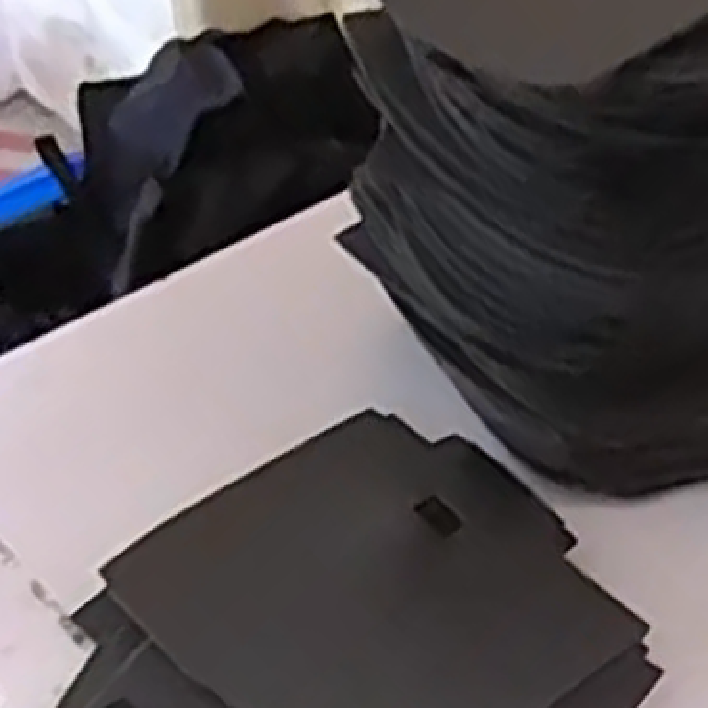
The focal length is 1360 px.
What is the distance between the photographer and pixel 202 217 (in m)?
1.222

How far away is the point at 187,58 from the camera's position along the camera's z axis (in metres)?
1.274

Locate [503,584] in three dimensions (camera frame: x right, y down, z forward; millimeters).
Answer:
(74, 115, 674)

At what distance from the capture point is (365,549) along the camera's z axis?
697 mm

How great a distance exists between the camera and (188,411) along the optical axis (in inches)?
30.82

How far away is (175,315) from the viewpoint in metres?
0.866

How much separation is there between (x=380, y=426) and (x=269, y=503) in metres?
0.081

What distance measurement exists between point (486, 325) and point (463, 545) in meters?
0.119

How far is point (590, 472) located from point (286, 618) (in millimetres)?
179

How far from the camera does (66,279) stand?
3.817ft

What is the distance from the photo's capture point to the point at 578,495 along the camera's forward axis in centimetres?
72.9

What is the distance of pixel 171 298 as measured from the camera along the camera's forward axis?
89.1 cm

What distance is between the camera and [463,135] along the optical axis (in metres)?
0.725

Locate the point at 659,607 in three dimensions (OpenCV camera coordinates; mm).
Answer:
(151, 126, 660)

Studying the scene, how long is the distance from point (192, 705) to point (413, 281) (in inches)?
10.26

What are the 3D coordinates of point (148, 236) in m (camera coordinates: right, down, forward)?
(-0.167, -0.095, 1.198)
